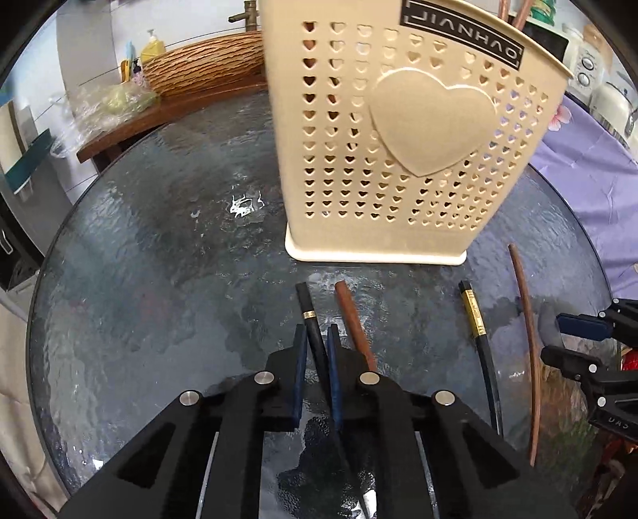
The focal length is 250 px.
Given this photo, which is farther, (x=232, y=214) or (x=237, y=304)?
(x=232, y=214)

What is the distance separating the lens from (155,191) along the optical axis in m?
0.211

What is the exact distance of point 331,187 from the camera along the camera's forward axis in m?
0.113

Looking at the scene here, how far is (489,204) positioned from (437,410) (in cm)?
11.5

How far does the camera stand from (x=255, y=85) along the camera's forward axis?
44.1cm

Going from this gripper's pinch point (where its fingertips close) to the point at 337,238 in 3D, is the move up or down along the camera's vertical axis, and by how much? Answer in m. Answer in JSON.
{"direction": "up", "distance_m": 0.053}

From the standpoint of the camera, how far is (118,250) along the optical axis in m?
0.165

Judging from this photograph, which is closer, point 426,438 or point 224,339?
point 426,438

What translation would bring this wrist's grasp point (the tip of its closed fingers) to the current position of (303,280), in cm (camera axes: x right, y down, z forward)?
(-0.9, -2.7, 2.3)

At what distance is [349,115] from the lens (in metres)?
0.080

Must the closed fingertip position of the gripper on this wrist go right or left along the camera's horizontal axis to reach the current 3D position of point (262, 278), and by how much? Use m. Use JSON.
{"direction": "left", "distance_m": 0.036}

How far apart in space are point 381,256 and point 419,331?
5.4 centimetres

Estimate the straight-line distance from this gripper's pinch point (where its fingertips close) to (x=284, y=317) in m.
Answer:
0.022

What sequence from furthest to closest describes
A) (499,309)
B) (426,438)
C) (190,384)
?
1. (499,309)
2. (190,384)
3. (426,438)

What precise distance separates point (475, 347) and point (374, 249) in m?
0.094

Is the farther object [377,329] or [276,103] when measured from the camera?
[377,329]

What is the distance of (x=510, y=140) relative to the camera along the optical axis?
76 millimetres

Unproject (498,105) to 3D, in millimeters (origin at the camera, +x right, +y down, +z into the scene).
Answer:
(75, -68, 63)

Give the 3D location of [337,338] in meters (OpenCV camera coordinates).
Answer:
(0.009, 0.032, 0.110)

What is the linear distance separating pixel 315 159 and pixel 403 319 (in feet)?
0.335

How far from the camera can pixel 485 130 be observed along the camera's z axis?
0.075 m

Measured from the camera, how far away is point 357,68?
0.063 metres

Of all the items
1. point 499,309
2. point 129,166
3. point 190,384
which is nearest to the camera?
point 190,384

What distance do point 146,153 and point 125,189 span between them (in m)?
0.092

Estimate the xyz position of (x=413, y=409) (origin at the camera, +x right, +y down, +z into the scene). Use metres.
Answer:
(0.032, 0.047, 0.068)

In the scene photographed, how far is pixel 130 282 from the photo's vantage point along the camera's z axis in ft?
0.486

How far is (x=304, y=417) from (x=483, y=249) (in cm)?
18.6
